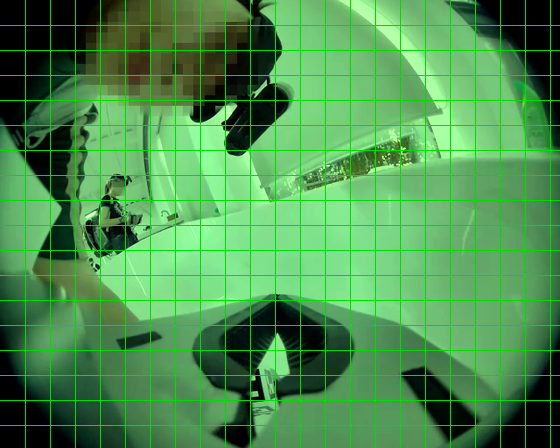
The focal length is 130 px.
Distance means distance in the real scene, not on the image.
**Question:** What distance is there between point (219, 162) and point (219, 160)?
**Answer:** 8 mm

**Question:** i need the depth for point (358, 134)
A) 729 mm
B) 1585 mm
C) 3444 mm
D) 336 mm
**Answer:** D

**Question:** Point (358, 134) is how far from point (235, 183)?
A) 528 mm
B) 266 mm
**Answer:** A

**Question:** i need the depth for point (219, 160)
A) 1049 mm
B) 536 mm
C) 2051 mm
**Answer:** B

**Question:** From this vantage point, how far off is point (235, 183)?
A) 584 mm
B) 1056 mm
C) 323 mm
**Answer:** A

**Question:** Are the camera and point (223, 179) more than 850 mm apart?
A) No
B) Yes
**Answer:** A

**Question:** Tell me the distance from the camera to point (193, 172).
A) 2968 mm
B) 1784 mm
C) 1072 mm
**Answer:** C

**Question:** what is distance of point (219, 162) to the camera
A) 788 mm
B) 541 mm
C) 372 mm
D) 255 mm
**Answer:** B

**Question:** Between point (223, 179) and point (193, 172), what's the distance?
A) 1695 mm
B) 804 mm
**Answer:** B

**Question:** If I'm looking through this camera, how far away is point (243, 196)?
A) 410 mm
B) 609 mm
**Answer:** B

